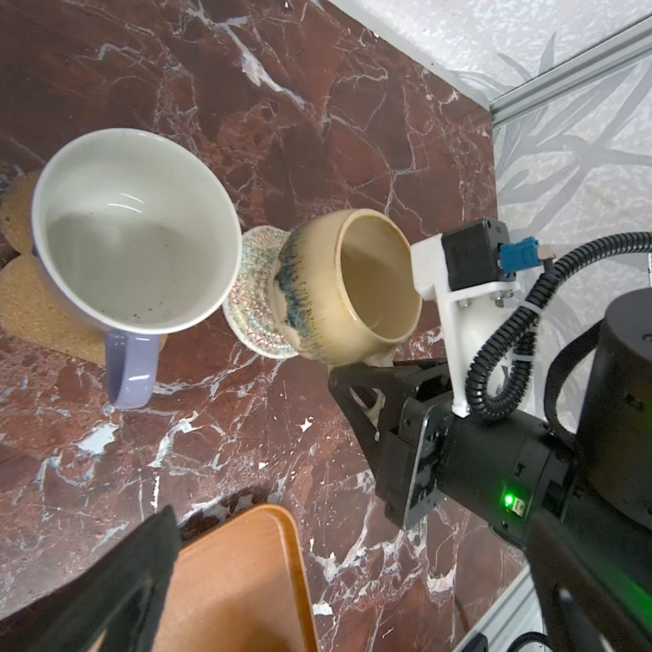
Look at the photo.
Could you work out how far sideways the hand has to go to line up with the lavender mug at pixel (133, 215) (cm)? 13.8 to the left
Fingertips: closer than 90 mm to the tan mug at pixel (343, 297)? No.
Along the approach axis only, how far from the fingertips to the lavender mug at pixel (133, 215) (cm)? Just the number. 18.2
